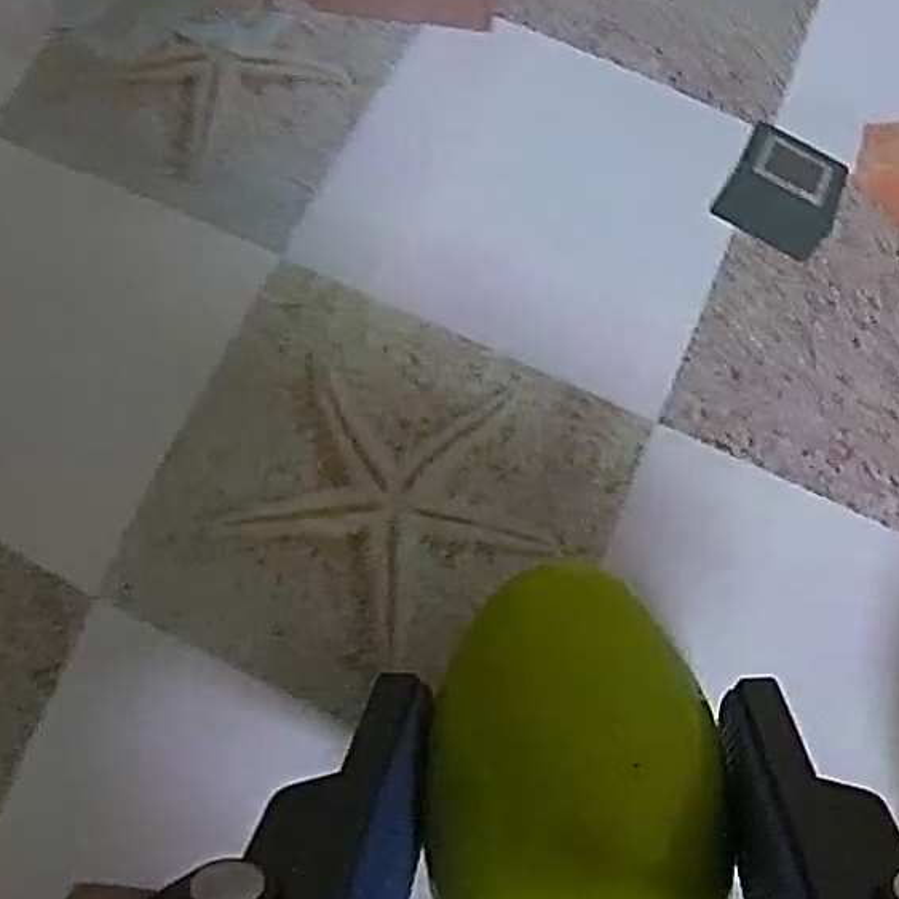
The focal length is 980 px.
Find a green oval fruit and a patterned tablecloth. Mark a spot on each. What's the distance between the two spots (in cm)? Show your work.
Green oval fruit: at (574, 853), depth ≈ 9.6 cm
Patterned tablecloth: at (550, 150), depth ≈ 16.7 cm
Difference across the image ≈ 9.4 cm
Depth difference = 16.7 - 9.6 = 7.1 cm
Total distance = √(difference across the image² + depth difference²) = √(9.4² + 7.1²) = 11.8 cm
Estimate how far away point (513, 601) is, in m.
0.12
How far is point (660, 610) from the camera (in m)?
0.15
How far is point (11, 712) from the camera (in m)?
0.12
